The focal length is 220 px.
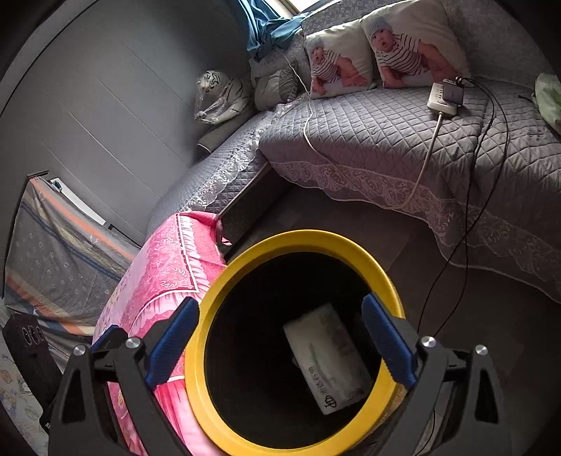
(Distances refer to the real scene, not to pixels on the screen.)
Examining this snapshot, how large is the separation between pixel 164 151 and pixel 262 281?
6.179 ft

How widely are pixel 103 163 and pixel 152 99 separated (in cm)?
71.5

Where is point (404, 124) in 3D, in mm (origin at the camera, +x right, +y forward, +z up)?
(300, 408, 276)

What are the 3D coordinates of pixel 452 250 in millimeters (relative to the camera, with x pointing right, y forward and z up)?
(396, 382, -29)

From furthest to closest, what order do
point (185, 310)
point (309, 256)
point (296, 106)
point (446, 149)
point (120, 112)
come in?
point (120, 112) → point (296, 106) → point (446, 149) → point (309, 256) → point (185, 310)

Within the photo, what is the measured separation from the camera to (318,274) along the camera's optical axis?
26.8cm

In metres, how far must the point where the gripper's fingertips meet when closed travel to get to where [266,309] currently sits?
0.205

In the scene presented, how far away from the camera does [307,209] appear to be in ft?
3.670

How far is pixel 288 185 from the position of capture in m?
1.270

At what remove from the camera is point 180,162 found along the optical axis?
1.755 metres

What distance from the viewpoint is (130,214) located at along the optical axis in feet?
5.447

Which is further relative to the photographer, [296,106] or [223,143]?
[223,143]

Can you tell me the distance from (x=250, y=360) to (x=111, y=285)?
5.444 ft

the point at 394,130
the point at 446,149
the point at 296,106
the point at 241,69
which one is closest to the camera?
the point at 446,149

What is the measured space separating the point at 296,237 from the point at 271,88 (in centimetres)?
140.3

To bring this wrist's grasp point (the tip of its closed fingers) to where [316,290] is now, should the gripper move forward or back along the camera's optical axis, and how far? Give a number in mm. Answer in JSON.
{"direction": "forward", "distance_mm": 164}

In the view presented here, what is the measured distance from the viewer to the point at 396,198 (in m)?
0.499

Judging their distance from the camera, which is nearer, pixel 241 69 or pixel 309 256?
pixel 309 256

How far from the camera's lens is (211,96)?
55.32 inches

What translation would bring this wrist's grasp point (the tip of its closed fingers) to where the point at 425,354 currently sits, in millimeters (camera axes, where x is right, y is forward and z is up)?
(53, -71, -7)

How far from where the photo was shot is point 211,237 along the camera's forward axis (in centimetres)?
70.7

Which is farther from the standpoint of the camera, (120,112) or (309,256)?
(120,112)

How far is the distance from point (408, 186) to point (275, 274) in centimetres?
37.9

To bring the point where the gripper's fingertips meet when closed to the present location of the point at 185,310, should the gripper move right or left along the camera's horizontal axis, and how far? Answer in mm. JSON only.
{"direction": "left", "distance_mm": 49}

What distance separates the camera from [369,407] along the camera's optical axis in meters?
0.108

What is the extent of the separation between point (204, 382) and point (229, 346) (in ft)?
0.237

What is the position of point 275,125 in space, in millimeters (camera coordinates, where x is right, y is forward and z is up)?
(-25, 966, 562)
